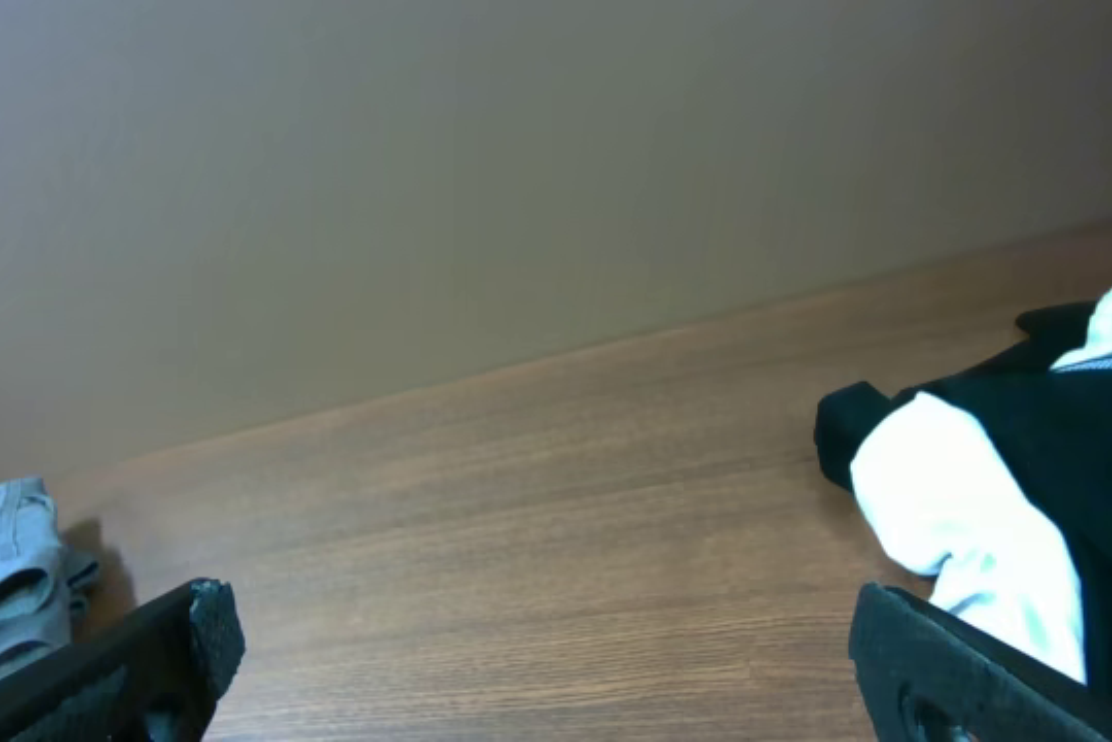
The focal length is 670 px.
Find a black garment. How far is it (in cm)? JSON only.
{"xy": [1098, 433], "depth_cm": 32.0}
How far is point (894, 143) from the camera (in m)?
0.520
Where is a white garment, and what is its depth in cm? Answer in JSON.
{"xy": [960, 528], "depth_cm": 28.3}
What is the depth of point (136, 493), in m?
0.674
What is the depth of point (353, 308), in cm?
64.5
